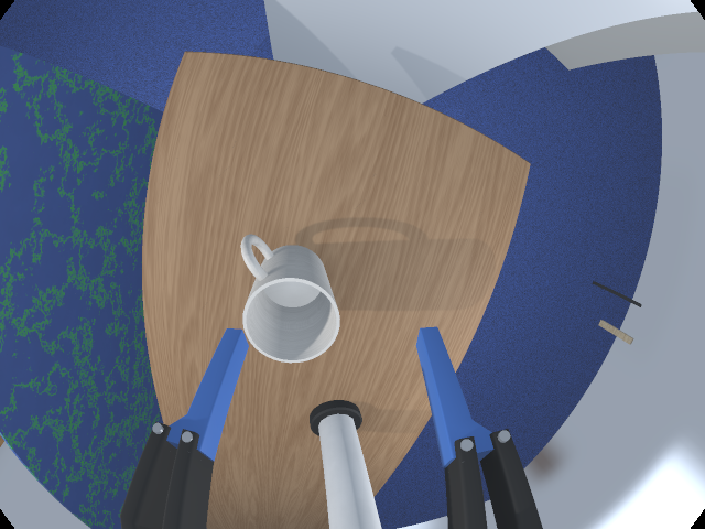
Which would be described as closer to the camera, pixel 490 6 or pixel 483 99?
pixel 490 6

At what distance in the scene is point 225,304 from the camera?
316 mm

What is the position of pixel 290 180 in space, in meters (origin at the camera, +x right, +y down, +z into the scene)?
(-0.071, -0.096, 0.289)

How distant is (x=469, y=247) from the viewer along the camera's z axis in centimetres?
36.3

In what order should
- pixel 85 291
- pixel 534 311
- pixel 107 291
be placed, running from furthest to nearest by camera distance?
pixel 534 311
pixel 107 291
pixel 85 291

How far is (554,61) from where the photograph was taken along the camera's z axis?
44.08 inches

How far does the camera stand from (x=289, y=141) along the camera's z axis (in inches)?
10.83

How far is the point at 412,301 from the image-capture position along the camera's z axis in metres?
0.369

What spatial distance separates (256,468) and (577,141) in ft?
8.222

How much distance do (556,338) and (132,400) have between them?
2.985 m

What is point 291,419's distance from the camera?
1.303ft

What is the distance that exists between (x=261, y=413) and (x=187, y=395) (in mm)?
130

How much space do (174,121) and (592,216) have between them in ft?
8.548

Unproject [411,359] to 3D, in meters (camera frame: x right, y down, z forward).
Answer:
(0.095, 0.153, 0.404)

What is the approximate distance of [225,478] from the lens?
431 mm

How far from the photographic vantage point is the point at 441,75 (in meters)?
0.581

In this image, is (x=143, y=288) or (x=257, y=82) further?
(x=143, y=288)
